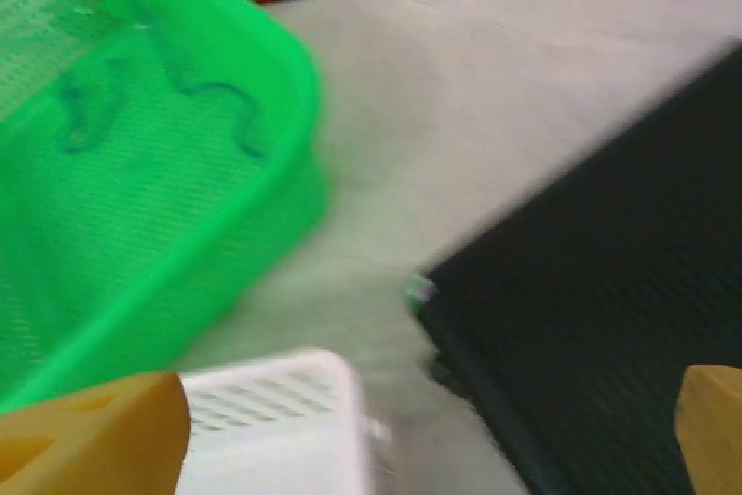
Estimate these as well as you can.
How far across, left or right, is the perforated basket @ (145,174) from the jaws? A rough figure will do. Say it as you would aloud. left by twenty-one centimetres
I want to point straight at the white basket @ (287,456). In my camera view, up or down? down
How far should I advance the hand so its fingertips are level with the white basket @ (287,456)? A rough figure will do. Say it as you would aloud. thirteen centimetres
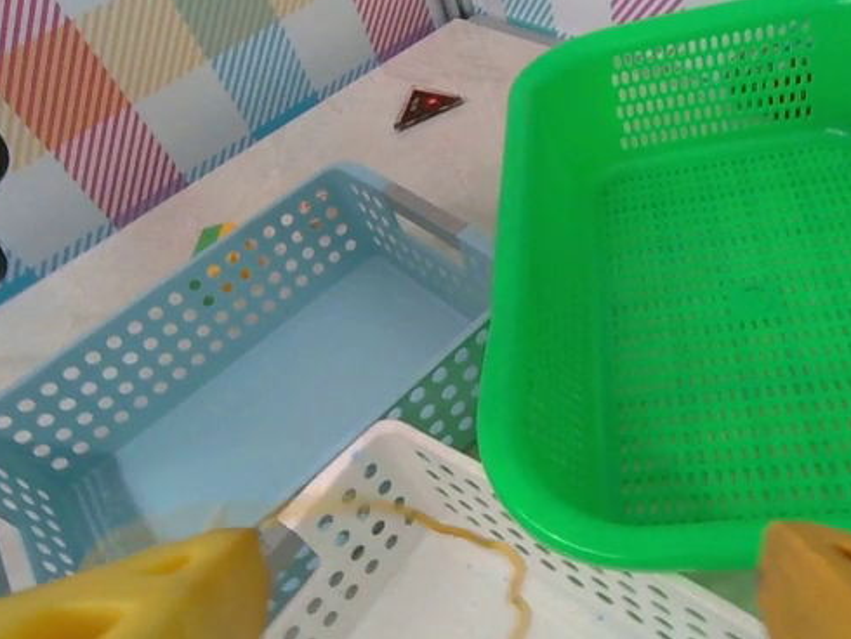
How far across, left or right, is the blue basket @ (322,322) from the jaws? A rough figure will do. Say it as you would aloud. left by thirteen centimetres
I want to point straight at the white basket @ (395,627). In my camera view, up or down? down
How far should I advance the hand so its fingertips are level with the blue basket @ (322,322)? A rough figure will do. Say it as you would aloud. thirty-seven centimetres
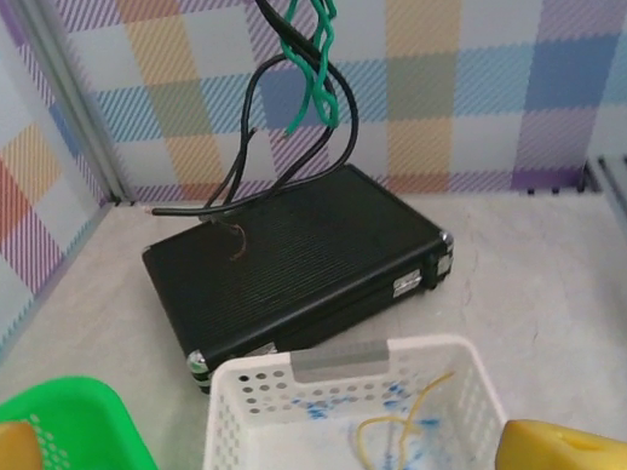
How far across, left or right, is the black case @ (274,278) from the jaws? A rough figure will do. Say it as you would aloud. right by one centimetre
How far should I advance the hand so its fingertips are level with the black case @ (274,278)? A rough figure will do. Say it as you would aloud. thirty-seven centimetres
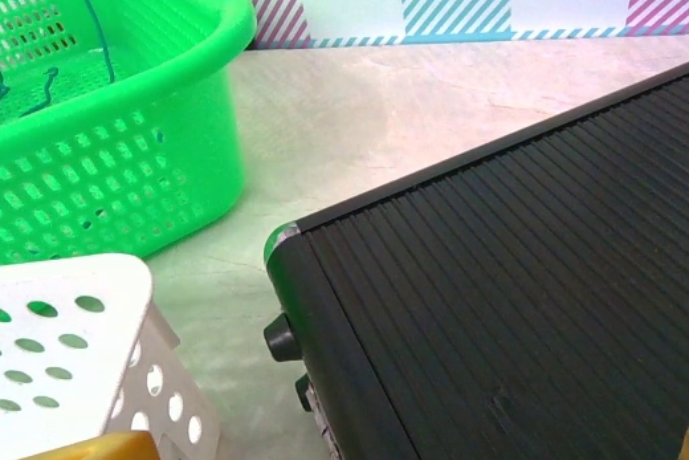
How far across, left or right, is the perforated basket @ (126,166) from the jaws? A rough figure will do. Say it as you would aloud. left by twelve centimetres
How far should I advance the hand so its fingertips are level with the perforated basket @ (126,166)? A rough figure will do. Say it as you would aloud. fourteen centimetres
